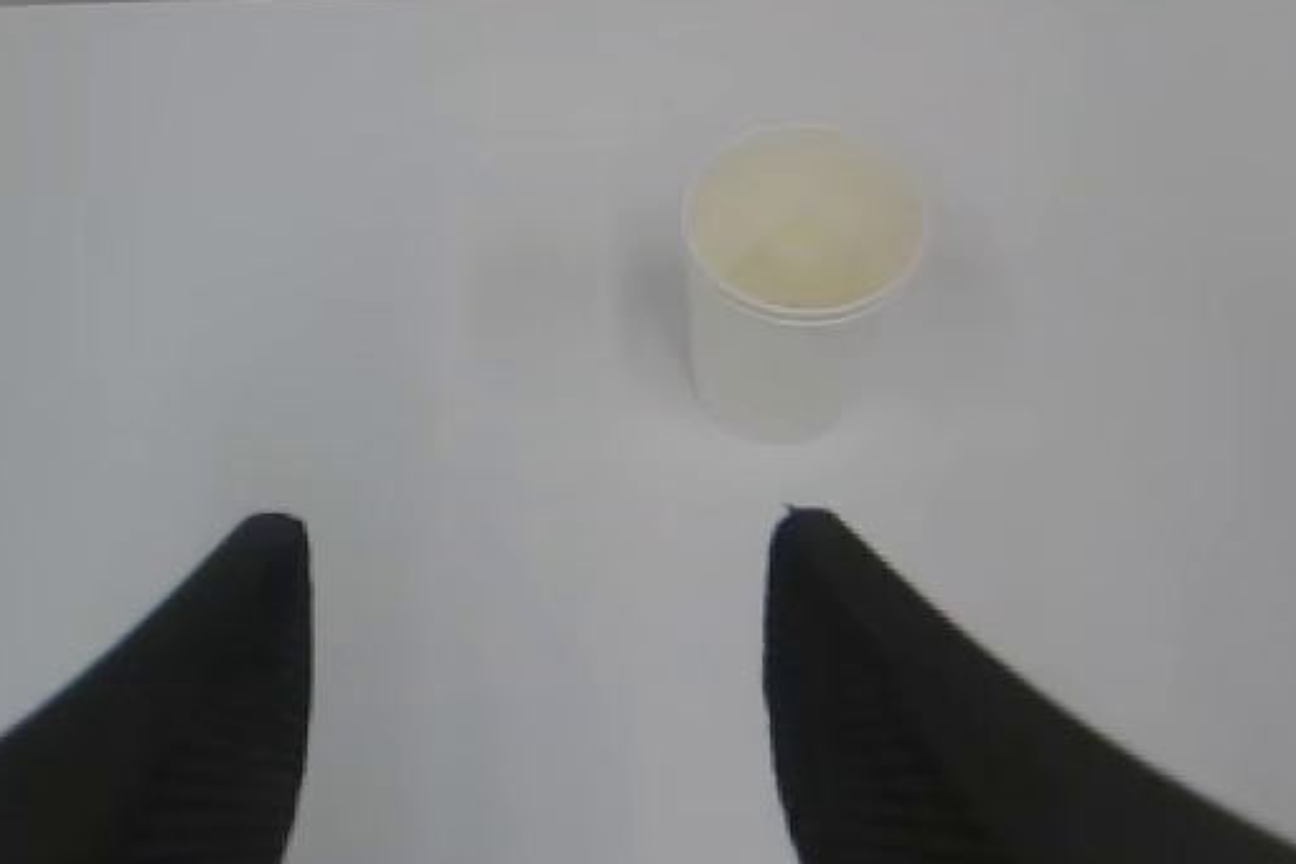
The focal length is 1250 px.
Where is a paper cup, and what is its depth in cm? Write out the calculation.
Pixel: (806, 222)
Opposite edges: (710, 408), (849, 134)
Apparent span = sqrt((849 - 710)**2 + (408 - 134)**2) = 307 px
Real span ~ 9.7 cm
Depth = focal length * real span / apparent span = 1250 * 9.7 / 307 = 39.5 cm
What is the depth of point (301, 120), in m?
0.523
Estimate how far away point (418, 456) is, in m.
0.418
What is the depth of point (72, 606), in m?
0.389
